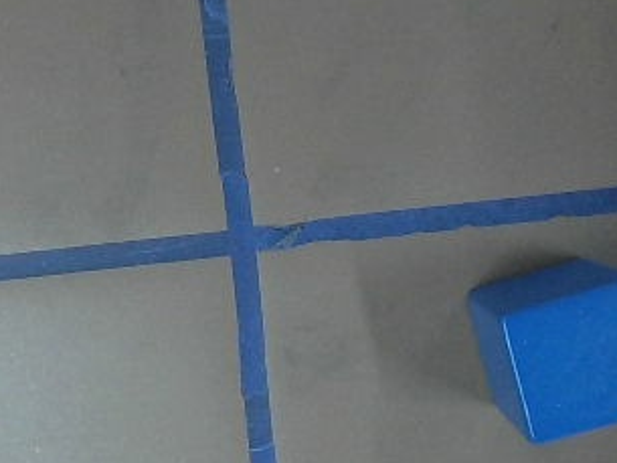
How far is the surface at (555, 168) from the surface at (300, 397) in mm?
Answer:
132 millimetres
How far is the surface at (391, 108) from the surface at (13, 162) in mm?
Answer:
145 millimetres
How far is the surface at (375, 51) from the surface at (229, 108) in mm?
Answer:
58 millimetres
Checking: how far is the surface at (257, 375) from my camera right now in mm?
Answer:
372 millimetres
